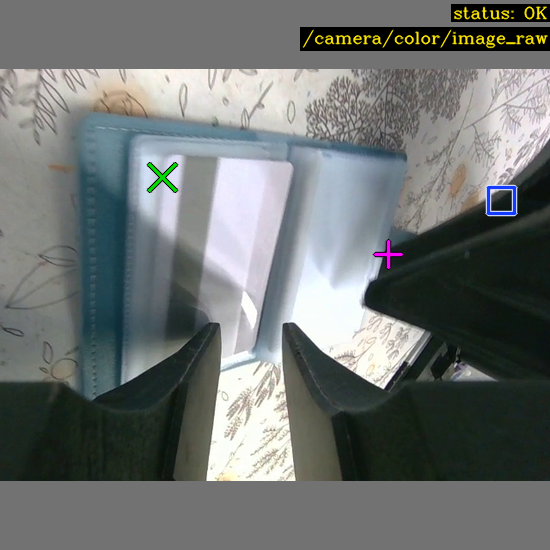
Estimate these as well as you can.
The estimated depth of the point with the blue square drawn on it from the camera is 18 centimeters.
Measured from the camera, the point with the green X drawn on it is 11 centimeters away.
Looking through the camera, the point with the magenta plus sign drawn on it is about 20 centimeters away.
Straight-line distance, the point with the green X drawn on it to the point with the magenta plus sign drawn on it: 13 centimeters.
